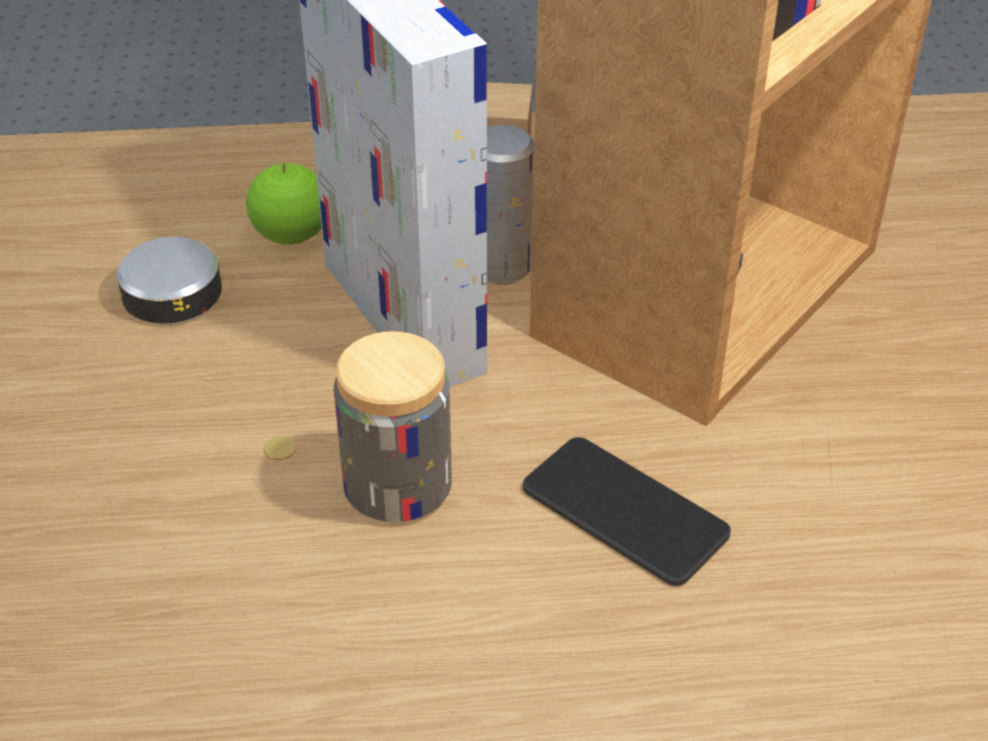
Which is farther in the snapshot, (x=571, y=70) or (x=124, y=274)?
(x=124, y=274)

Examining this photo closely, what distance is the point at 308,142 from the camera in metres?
1.406

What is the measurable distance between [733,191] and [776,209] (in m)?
0.348

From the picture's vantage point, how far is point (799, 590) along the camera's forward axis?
99.3 centimetres

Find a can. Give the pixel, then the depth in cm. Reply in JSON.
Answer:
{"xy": [169, 281], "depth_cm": 118.8}

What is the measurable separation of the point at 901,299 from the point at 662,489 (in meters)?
0.324

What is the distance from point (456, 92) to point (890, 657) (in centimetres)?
47.8

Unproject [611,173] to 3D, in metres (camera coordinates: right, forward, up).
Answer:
(0.085, 1.029, 0.142)

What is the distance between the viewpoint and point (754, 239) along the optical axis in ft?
4.152

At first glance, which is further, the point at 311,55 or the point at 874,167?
the point at 874,167

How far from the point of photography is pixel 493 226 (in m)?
1.195

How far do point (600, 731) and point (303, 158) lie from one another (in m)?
0.694

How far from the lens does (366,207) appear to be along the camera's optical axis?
1.111 m

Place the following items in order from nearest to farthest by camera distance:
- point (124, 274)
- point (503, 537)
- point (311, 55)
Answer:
point (503, 537)
point (311, 55)
point (124, 274)

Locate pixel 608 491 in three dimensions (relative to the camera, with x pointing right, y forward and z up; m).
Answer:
(0.084, 1.050, -0.089)

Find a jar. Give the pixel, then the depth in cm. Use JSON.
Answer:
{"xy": [394, 425], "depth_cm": 96.6}

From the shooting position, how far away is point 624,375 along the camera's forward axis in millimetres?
1141

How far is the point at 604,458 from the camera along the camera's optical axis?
107.5 cm

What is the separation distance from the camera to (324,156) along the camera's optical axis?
1.160m
